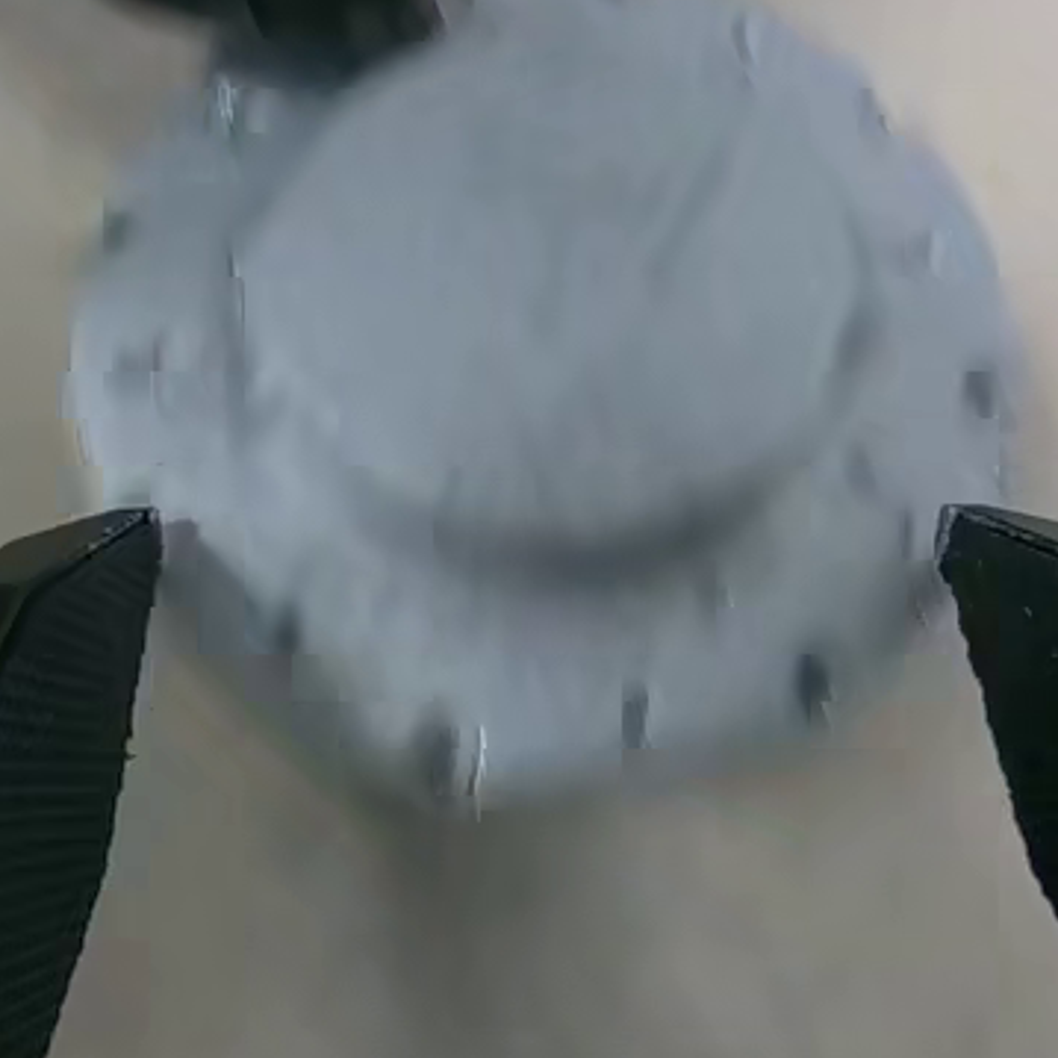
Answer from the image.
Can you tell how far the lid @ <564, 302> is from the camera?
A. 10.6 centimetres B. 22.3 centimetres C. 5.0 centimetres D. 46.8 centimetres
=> A.
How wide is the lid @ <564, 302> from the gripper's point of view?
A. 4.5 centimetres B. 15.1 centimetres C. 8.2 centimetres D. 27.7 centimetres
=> C.
